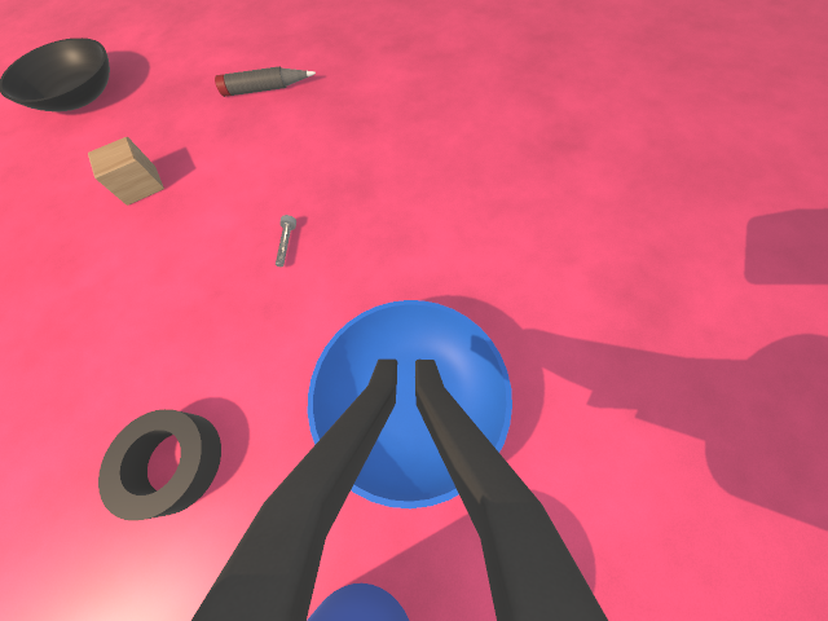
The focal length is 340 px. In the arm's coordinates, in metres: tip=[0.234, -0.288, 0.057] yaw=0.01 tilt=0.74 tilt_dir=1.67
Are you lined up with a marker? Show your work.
Marker: pixel (259, 80)
Where the gripper would land if lowered straight down: (414, 395)
Error right in the picture ≈ -0.148 m
Error up in the picture ≈ 0.291 m
Picture right, in the arm's axes = (cos(yaw), sin(yaw)) = (cos(0.01), sin(0.01)) = (1.000, 0.010)
Picture up, in the arm's axes = (-sin(yaw), cos(yaw)) = (-0.010, 1.000)
Move = error right × picture right + error up × picture up = -0.148 × (1.000, 0.010) + 0.291 × (-0.010, 1.000) = (-0.151, 0.290) m
Goal = tip + move = (0.234, -0.288) + (-0.151, 0.290) = (0.083, 0.002) m
Length of the move = √((-0.151)² + 0.290²) = 0.327 m
Lined up (within 0.02 m)? 0.327 ≥ 0.02, so no
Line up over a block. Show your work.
Block: pixel (124, 171)
Where the gripper would land if lowered straight down: (414, 395)
Error right in the picture ≈ -0.223 m
Error up in the picture ≈ 0.166 m
Picture right, in the arm's axes = (cos(yaw), sin(yaw)) = (cos(0.01), sin(0.01)) = (1.000, 0.010)
Picture up, in the arm's axes = (-sin(yaw), cos(yaw)) = (-0.010, 1.000)
Move = error right × picture right + error up × picture up = -0.223 × (1.000, 0.010) + 0.166 × (-0.010, 1.000) = (-0.225, 0.164) m
Goal = tip + move = (0.234, -0.288) + (-0.225, 0.164) = (0.009, -0.124) m
Length of the move = √((-0.225)² + 0.164²) = 0.278 m
Lined up before the move (within 0.02 m)? 0.278 ≥ 0.02, so no
